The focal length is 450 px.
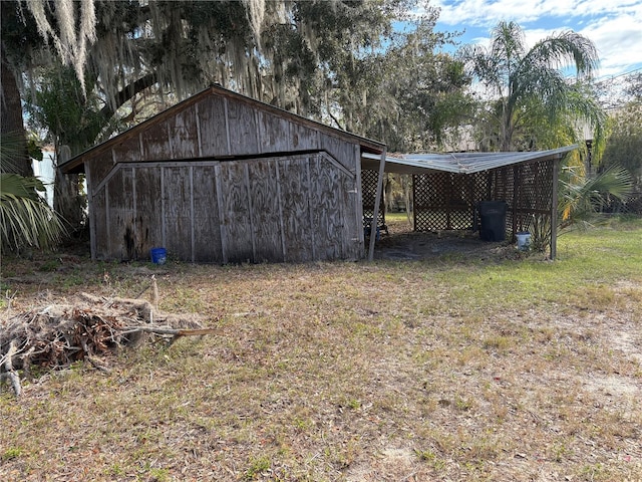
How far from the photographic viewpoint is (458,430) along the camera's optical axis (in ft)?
8.45

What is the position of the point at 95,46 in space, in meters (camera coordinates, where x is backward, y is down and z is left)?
(-8.66, -3.78, 4.38)

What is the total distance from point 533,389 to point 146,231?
6810mm

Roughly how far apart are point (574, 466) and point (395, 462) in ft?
2.93

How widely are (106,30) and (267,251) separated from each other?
5.38 meters

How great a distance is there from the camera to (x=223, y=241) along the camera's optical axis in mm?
7801

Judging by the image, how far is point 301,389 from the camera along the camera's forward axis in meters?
3.06

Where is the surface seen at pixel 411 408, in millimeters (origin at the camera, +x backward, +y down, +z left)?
(-2812, 1055, -573)

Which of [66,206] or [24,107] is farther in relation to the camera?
[24,107]

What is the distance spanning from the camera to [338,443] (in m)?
2.47

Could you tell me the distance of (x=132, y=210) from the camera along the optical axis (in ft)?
26.1

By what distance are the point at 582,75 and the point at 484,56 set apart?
2.27m

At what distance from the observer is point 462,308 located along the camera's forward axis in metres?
4.83

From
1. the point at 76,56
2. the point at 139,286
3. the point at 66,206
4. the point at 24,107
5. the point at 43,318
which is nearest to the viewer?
the point at 43,318

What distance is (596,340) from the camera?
392cm

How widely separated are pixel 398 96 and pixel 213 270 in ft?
29.1

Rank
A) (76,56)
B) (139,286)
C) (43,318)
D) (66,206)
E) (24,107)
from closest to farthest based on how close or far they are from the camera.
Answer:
(43,318) < (139,286) < (76,56) < (66,206) < (24,107)

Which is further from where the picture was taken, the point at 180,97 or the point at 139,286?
the point at 180,97

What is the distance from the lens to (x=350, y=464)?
2297 mm

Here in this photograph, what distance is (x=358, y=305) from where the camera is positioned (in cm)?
495

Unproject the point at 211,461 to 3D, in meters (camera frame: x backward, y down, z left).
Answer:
(-2.32, 1.15, 0.57)

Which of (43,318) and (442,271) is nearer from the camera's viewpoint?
(43,318)

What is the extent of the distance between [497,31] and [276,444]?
10749 mm
